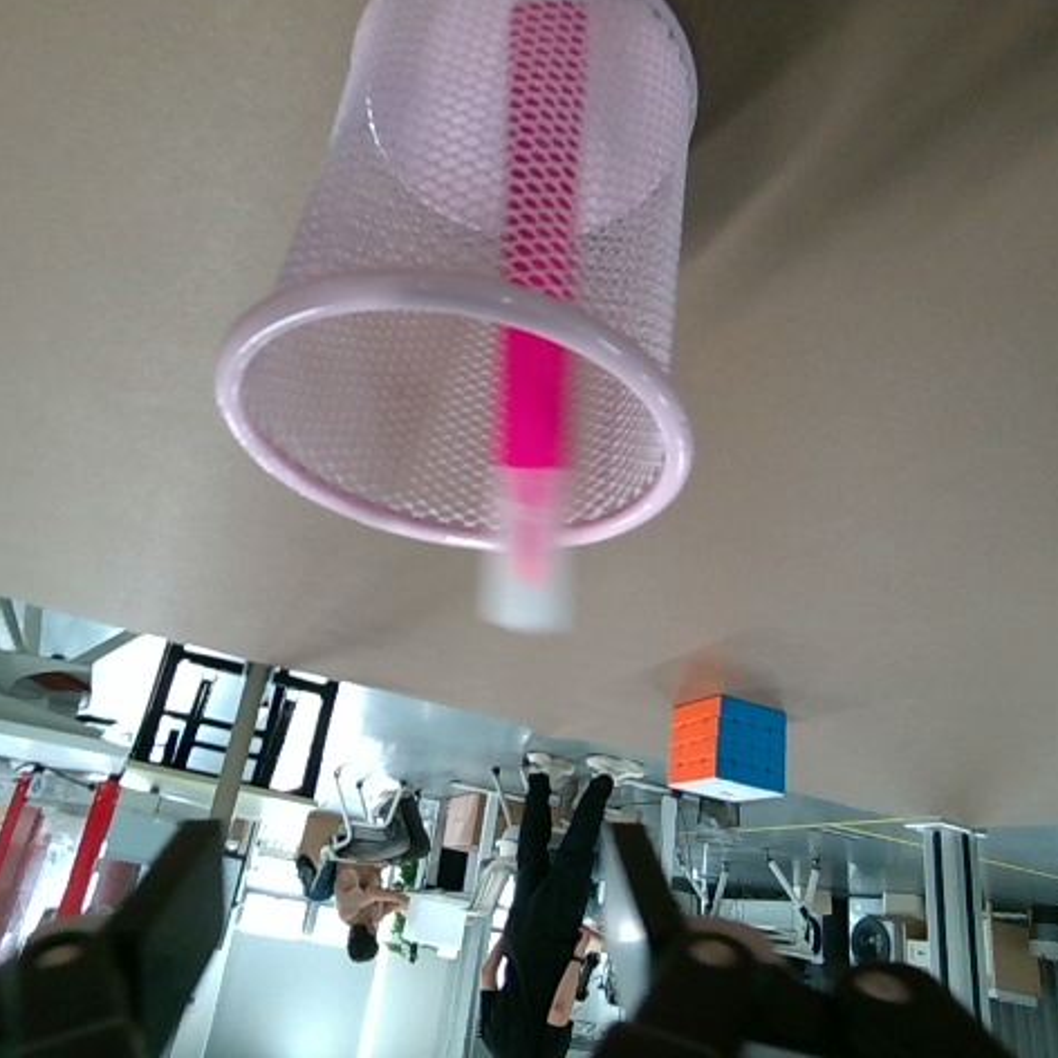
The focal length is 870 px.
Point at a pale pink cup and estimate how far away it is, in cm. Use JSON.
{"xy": [400, 341], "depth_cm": 20.5}
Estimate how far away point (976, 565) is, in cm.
37.6
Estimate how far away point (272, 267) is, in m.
0.270
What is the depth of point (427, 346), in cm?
21.0
